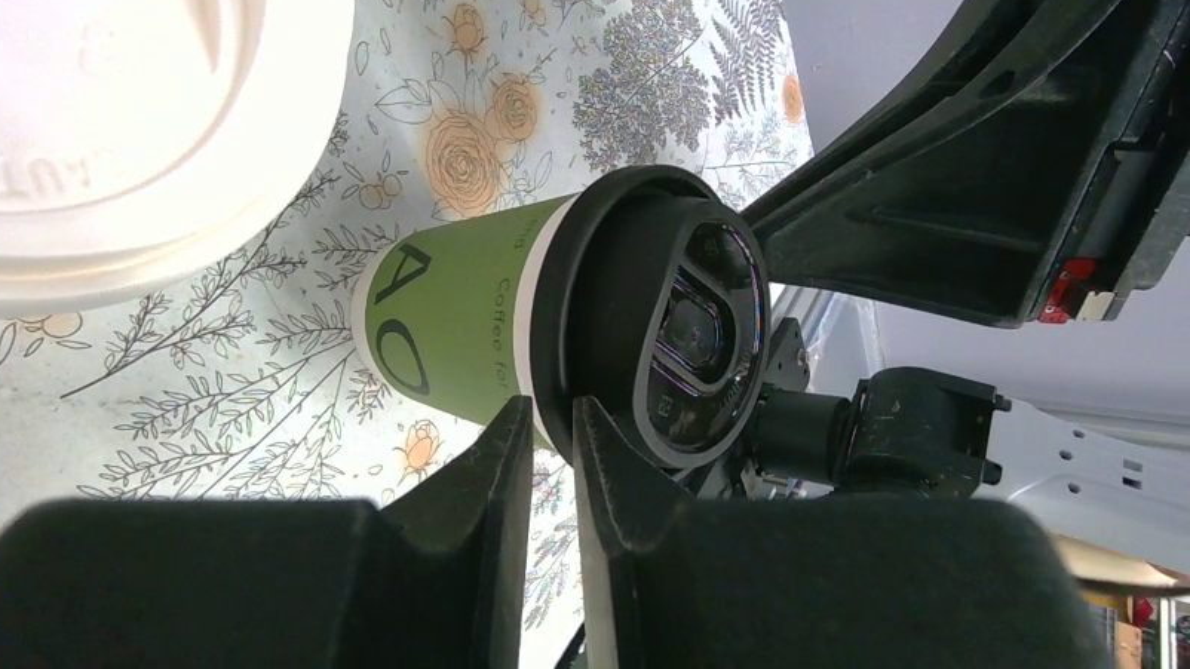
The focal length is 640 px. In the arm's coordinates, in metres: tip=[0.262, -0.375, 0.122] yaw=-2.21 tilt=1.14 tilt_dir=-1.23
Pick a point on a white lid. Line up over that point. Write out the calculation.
White lid: at (138, 94)
Spot straight below the gripper: (476, 390)
Gap right in the picture ~ -0.087 m
Gap up in the picture ~ 0.048 m
Picture right, in the arm's axes = (cos(yaw), sin(yaw)) = (cos(-2.21), sin(-2.21)) = (-0.597, -0.803)
Picture up, in the arm's axes = (-sin(yaw), cos(yaw)) = (0.803, -0.597)
Move = gap right * picture right + gap up * picture up = -0.087 * (-0.597, -0.803) + 0.048 * (0.803, -0.597) = (0.090, 0.041) m
Target = tip + move = (0.262, -0.375) + (0.090, 0.041) = (0.352, -0.334) m
Length of the move = sqrt(0.090**2 + 0.041**2) = 0.099 m
Lined up before the move (within 0.02 m)? 0.099 >= 0.02, so no
